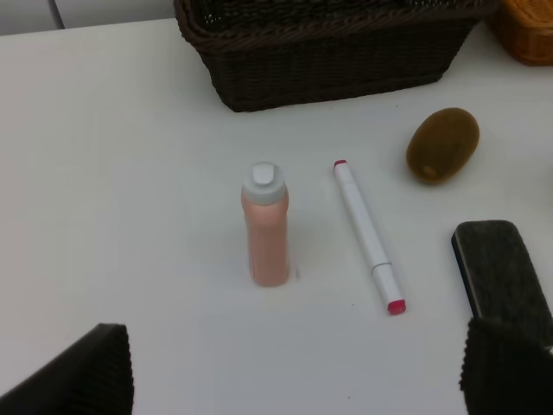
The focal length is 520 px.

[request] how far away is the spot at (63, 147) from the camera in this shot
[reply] 526 millimetres.
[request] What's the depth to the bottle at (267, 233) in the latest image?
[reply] 373 millimetres.
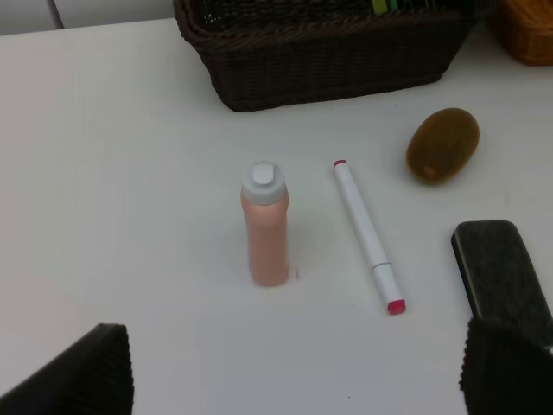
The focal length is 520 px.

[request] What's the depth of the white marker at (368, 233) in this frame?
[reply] 444 millimetres.
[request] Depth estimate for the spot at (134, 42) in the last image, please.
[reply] 623 millimetres.
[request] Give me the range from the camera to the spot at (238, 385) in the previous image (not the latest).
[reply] 386 millimetres.
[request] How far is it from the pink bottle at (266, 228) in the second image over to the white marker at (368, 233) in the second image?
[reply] 114 millimetres.
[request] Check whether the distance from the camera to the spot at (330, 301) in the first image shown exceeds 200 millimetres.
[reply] Yes.
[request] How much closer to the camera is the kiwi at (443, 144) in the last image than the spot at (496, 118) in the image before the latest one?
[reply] 86 millimetres.
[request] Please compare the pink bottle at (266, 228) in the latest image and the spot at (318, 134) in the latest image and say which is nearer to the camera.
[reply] The pink bottle at (266, 228) in the latest image.
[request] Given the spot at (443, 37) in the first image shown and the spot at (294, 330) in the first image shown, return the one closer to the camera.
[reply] The spot at (294, 330) in the first image shown.
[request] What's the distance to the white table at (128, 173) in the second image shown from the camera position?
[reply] 505 millimetres.
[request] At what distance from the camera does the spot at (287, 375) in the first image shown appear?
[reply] 390 millimetres.
